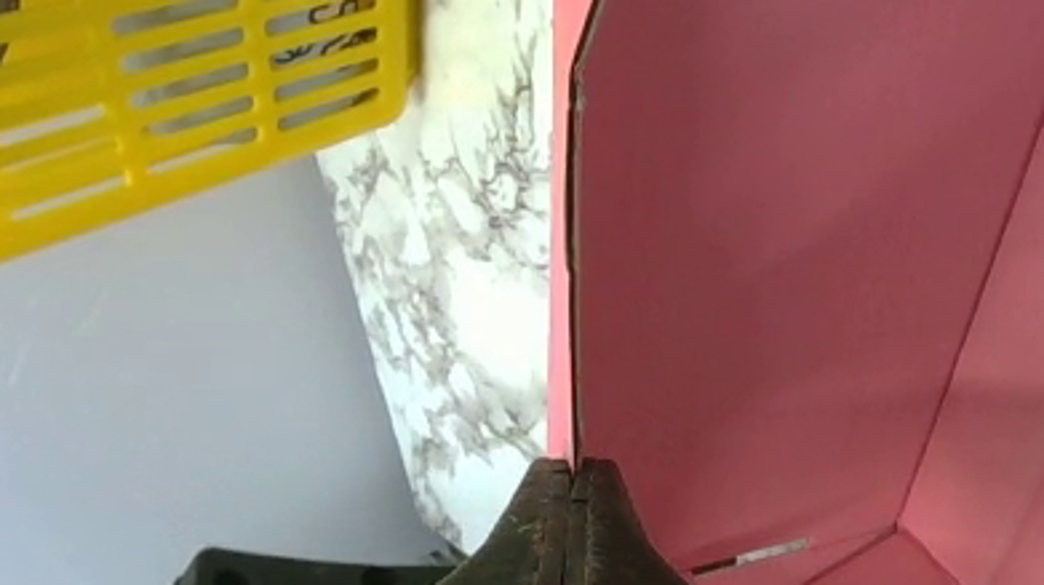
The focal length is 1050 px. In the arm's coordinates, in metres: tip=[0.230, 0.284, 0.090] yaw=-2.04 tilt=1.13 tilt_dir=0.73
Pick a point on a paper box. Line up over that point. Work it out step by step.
Paper box: at (831, 260)
Going straight down, the gripper lands at: (998, 352)
Offset right in the picture ≈ -0.004 m
Offset up in the picture ≈ 0.024 m
Picture right, in the arm's axes = (cos(yaw), sin(yaw)) = (cos(-2.04), sin(-2.04)) = (-0.452, -0.892)
Picture up, in the arm's axes = (-sin(yaw), cos(yaw)) = (0.892, -0.452)
Move = offset right × picture right + offset up × picture up = -0.004 × (-0.452, -0.892) + 0.024 × (0.892, -0.452) = (0.023, -0.007) m
Target = tip + move = (0.230, 0.284) + (0.023, -0.007) = (0.253, 0.277) m
Distance to move = √(0.023² + (-0.007)²) = 0.024 m
Lined up already (within 0.02 m)? 0.024 ≥ 0.02, so no
